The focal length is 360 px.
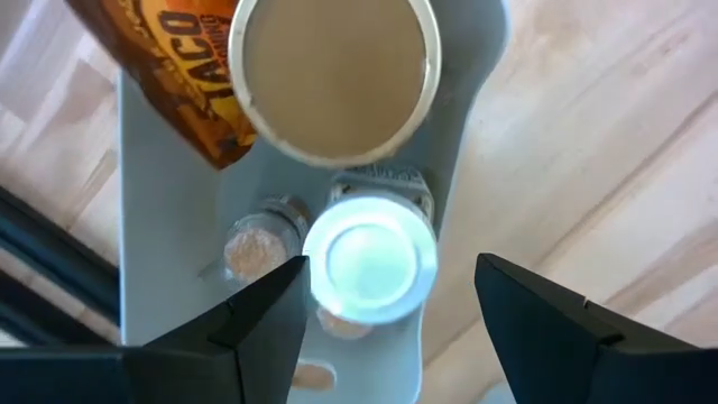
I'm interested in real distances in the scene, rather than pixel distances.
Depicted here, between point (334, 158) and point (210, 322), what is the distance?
0.190 ft

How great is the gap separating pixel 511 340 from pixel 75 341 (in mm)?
289

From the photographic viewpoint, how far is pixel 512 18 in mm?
197

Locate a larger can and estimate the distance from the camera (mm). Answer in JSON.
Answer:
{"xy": [334, 73], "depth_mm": 100}

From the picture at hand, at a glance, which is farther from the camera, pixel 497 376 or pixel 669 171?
pixel 497 376

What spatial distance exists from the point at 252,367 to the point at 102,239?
0.234 metres

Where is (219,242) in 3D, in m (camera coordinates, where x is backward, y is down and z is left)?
(-0.233, 0.024, 0.092)

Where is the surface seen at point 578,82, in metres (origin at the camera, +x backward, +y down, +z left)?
(-0.204, -0.070, -0.123)

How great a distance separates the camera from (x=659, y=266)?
23.2 cm

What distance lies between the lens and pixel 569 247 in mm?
231

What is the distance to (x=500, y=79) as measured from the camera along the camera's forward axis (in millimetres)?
205

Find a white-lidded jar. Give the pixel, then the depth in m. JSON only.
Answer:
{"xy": [368, 260], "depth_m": 0.120}

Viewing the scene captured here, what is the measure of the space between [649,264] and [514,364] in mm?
209

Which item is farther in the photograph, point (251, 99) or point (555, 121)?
point (555, 121)

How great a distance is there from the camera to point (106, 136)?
0.221 meters

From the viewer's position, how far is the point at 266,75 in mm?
100

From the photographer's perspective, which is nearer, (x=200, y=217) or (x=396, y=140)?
(x=396, y=140)

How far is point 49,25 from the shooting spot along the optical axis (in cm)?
20.5

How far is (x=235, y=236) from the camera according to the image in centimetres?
18.1
